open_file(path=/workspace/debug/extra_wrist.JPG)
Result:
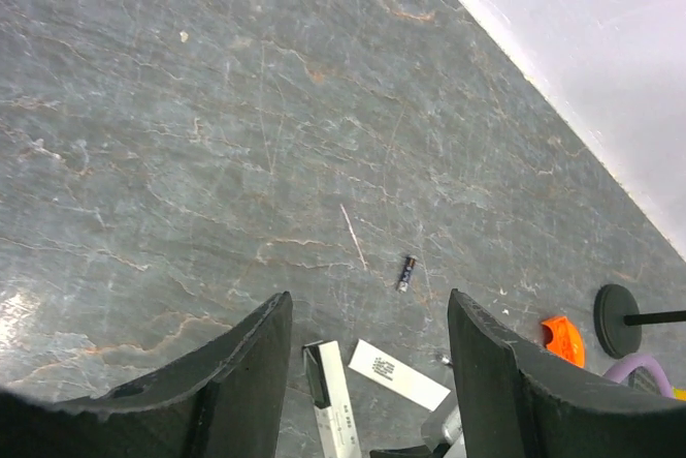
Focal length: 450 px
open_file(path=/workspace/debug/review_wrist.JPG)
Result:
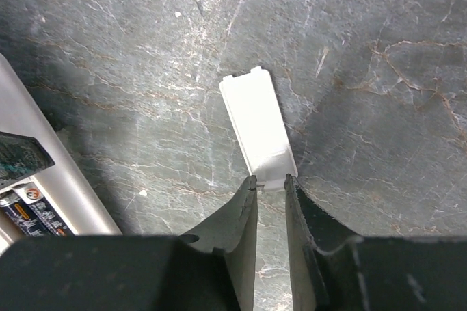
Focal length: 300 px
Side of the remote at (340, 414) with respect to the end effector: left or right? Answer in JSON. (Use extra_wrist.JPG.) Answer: {"answer": "left"}
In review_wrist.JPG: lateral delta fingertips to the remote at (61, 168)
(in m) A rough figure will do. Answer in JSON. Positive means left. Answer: {"left_m": 0.10}
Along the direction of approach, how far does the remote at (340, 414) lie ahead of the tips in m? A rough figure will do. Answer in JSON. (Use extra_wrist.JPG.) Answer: {"answer_m": 0.05}
